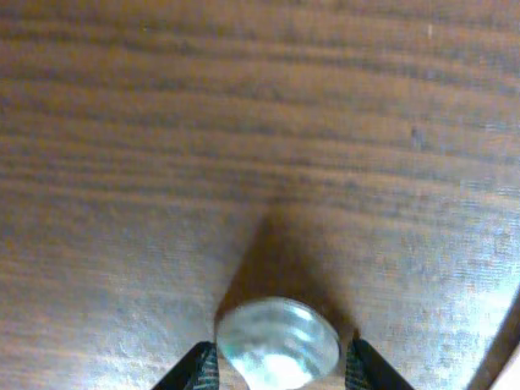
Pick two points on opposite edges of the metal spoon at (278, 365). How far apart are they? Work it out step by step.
Real size ≈ 2.5 cm
Opposite edges: (241, 374), (339, 351)
Apparent size = √((339 - 241)² + (374 - 351)²) = 101 px
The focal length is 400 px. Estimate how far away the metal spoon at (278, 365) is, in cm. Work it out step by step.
Depth = focal length × real size / apparent size = 400 × 2.5 / 101 = 9.9 cm
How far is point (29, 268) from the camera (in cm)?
9.6
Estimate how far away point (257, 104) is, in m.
0.08
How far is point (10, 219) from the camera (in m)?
0.09
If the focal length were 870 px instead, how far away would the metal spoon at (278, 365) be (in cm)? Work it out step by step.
Depth = focal length × real size / apparent size = 870 × 2.5 / 101 = 21.5 cm
